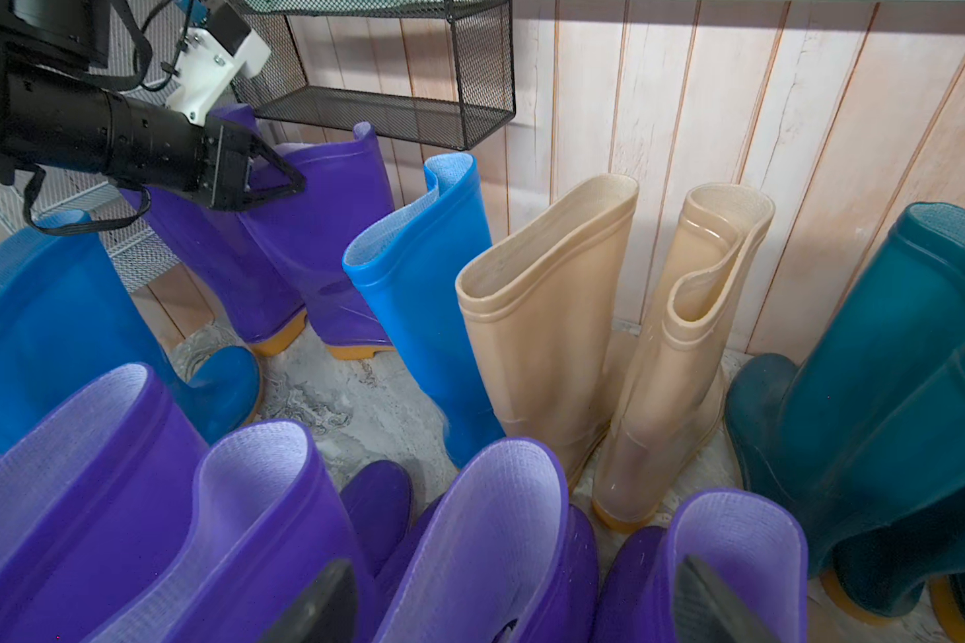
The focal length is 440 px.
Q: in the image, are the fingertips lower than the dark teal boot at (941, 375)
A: yes
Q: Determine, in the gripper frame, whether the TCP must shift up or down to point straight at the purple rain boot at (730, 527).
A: down
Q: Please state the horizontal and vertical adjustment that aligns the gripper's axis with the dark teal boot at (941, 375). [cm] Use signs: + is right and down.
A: (21.3, 3.1)
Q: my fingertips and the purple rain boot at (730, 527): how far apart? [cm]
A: 10.0
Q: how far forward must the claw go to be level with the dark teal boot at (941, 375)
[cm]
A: 12.9
